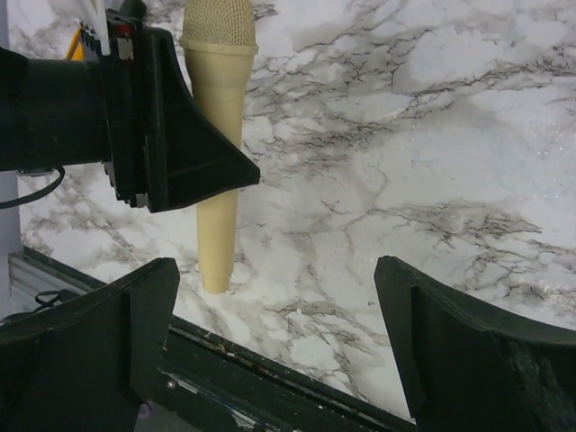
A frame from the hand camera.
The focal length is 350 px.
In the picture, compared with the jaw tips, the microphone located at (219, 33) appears higher.
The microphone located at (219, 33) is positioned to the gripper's left.
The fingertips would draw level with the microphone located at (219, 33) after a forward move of 5 inches.
